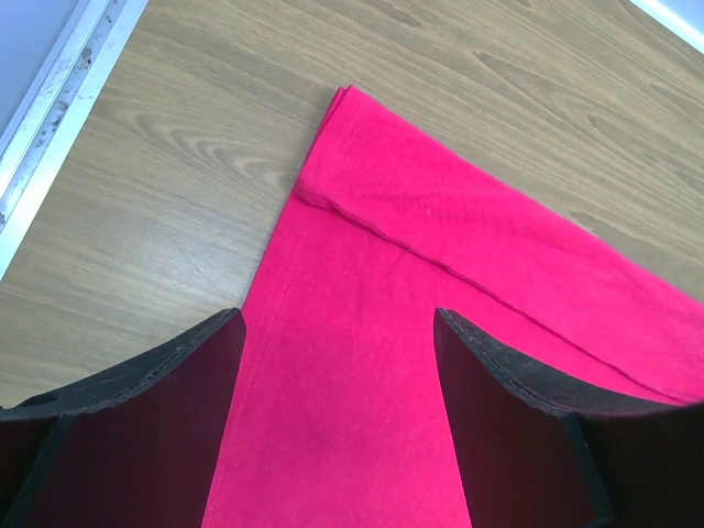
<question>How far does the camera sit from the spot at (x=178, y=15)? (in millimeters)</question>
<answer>Estimated at 285 mm.</answer>
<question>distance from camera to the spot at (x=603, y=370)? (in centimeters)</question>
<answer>About 36.1 cm from the camera.</answer>
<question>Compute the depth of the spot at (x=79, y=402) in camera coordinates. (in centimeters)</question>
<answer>Close to 7.2 cm.</answer>
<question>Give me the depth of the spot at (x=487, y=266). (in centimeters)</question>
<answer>It's roughly 33.1 cm from the lens.</answer>
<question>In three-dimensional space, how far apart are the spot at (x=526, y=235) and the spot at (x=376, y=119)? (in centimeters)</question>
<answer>Approximately 15.1 cm.</answer>
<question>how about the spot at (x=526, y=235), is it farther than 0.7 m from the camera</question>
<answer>Nope</answer>
